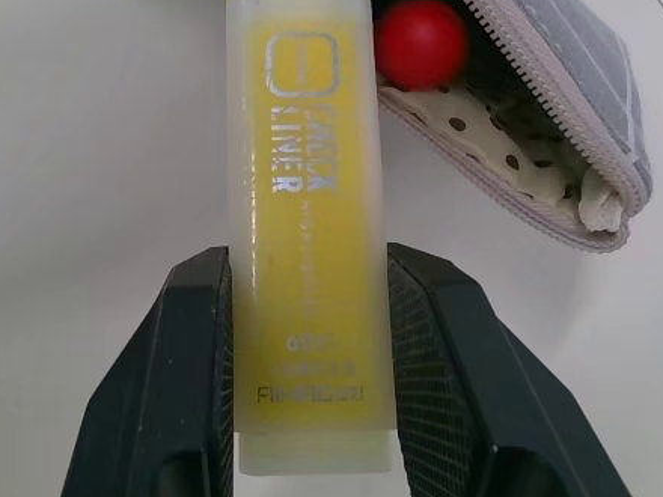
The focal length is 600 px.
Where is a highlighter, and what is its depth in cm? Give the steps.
Pixel: (308, 246)
Opposite edges: (230, 163), (379, 159)
Apparent size = √((379 - 230)² + (163 - 159)²) = 149 px
Actual size ≈ 2.4 cm
Distance = focal length × actual size / apparent size = 600 × 2.4 / 149 = 9.7 cm
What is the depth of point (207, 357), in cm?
6.7
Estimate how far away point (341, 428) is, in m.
0.085
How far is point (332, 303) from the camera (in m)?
0.088
